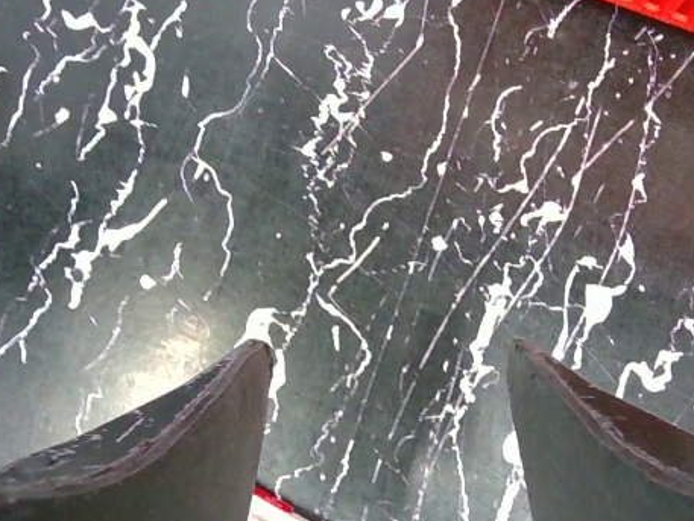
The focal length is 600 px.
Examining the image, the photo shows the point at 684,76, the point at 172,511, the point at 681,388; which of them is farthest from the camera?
the point at 684,76

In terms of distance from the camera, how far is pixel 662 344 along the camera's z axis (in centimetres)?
26.7

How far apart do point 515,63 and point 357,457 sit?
20.4 centimetres

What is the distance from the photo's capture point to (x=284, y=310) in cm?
27.7

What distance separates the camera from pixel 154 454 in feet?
0.269

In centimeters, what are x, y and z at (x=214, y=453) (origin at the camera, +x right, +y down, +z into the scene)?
(-2.3, 3.4, 10.5)

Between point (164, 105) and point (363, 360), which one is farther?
point (164, 105)

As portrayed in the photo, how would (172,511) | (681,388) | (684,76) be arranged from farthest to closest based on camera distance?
(684,76) > (681,388) > (172,511)

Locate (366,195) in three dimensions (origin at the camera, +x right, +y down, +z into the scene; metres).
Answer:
(0.010, -0.031, 0.284)

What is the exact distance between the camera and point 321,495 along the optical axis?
0.264m

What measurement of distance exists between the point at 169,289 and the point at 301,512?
0.118 meters

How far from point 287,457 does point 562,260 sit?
0.514 feet

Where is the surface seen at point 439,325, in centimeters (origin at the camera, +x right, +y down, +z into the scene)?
(4.3, 3.0, 27.3)

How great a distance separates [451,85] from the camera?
0.952 ft

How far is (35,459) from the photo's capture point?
0.082m

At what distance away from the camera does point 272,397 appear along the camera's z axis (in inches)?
10.70

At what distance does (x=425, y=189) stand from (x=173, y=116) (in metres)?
0.125

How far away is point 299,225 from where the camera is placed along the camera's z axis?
283 mm

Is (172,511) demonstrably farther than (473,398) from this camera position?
No

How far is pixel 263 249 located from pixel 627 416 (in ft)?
0.691

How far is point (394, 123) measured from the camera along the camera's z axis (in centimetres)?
28.8
